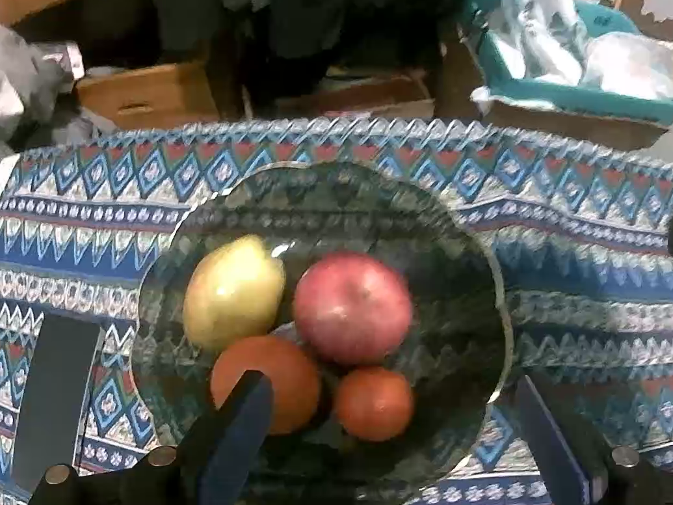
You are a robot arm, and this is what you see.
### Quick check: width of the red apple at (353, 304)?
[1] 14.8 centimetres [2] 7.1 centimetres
2

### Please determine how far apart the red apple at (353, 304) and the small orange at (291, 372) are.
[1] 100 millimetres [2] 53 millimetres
2

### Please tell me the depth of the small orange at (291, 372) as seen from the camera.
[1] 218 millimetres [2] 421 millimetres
1

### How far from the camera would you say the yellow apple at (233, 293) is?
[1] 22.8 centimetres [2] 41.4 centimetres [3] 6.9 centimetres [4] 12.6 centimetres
1

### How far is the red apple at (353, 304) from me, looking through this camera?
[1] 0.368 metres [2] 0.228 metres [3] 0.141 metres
2

